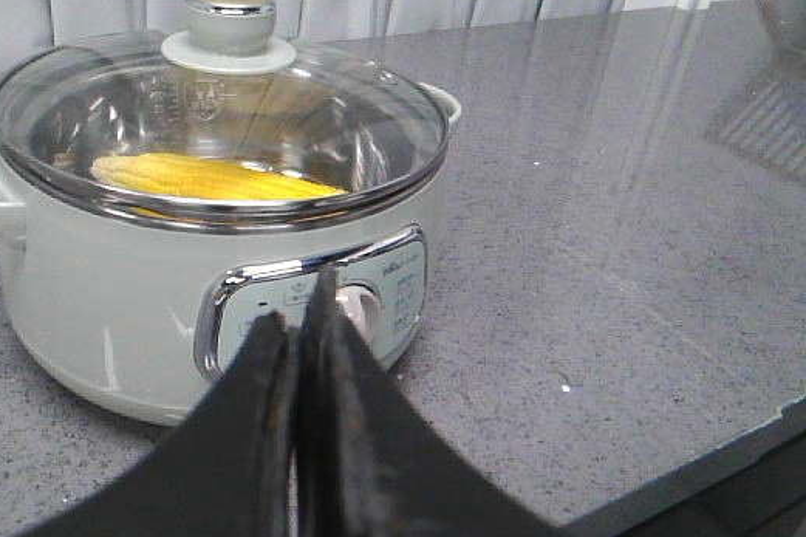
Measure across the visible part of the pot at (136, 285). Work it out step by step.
Physical size ≈ 28.0 cm
Opposite edges: (4, 293), (460, 112)
Size in pixels = sqrt((460 - 4)^2 + (293 - 112)^2) = 491 px
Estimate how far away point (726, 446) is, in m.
0.419
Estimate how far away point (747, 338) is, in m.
0.494
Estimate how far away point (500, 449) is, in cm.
39.8
